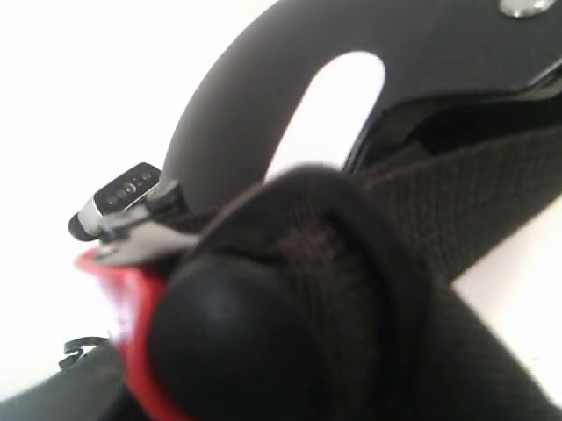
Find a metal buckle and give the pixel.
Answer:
(151,243)

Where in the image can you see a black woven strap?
(457, 202)

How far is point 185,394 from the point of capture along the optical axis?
0.210 ft

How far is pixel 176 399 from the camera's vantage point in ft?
0.208
